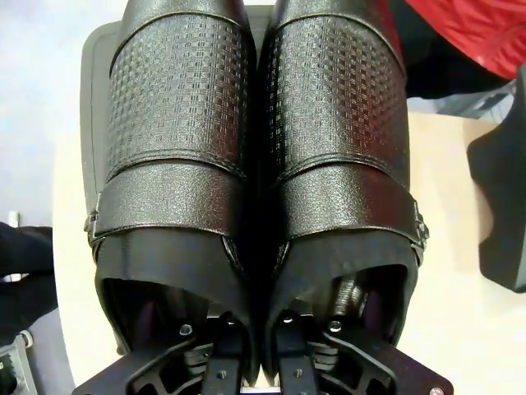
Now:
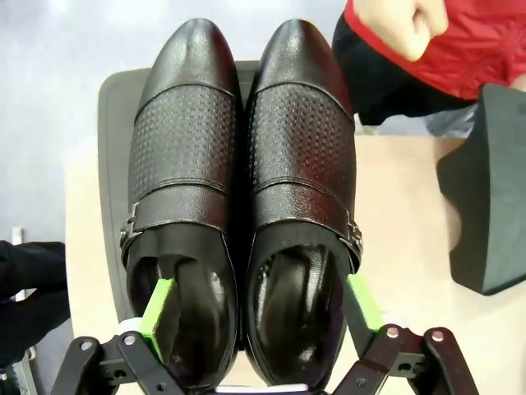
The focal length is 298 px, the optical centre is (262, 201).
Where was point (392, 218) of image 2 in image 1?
[422, 205]
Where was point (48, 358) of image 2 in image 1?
[45, 346]
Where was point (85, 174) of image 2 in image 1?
[73, 151]
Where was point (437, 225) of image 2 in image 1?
[467, 215]
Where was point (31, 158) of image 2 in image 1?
[28, 140]
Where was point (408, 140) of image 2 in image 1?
[437, 119]
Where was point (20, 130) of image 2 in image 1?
[16, 111]
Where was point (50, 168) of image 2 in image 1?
[47, 149]
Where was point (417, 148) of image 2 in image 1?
[447, 129]
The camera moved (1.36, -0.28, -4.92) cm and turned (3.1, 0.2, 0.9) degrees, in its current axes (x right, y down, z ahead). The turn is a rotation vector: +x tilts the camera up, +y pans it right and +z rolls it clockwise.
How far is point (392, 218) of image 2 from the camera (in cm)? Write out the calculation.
Match in image 1: (422, 205)
Lens distortion: too large to triangulate
Estimated depth ~ 34.3 cm
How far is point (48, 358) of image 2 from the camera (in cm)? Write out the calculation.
Match in image 1: (45, 346)
Lens distortion: too large to triangulate
Estimated depth ~ 105.0 cm
